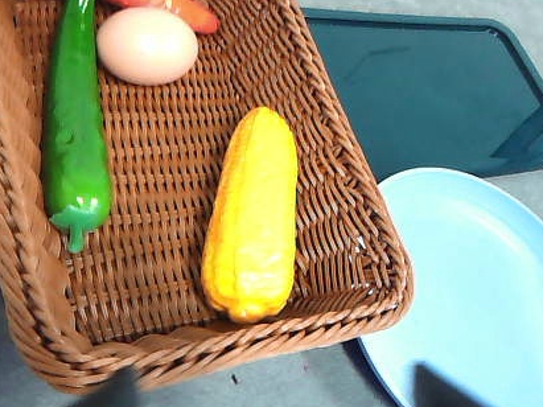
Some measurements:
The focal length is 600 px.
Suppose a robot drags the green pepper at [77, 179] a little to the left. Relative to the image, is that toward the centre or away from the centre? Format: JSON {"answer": "away from the centre"}
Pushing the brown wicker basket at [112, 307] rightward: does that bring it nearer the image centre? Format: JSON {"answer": "yes"}
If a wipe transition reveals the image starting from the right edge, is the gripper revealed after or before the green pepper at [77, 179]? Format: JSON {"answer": "before"}
